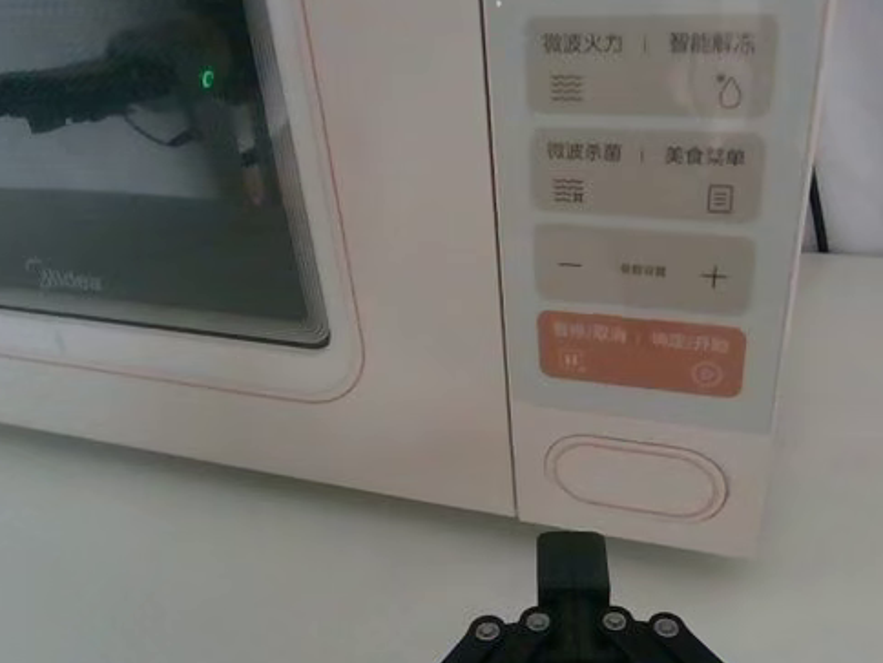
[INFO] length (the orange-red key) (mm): 58
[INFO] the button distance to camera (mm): 223
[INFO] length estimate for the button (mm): 57
